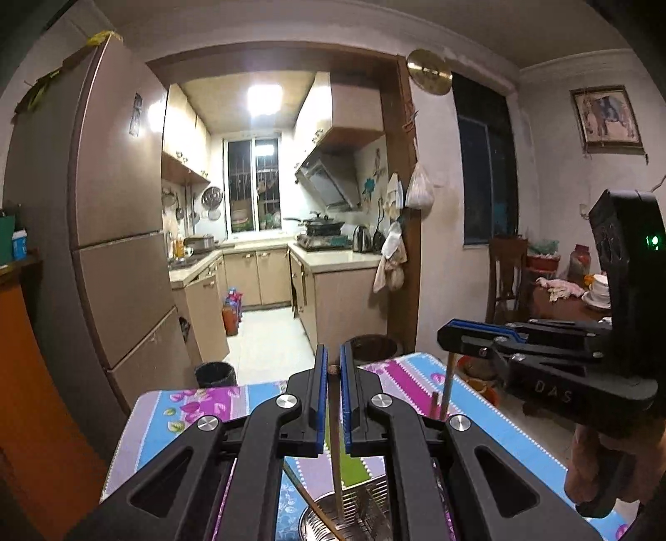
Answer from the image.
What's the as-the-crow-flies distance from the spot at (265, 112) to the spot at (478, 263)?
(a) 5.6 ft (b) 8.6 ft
b
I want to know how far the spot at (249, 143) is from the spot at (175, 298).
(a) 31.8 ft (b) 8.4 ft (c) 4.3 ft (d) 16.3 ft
b
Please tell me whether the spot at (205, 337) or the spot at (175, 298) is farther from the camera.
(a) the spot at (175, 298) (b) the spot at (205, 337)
b
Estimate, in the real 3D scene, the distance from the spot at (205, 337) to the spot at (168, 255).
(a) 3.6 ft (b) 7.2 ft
a
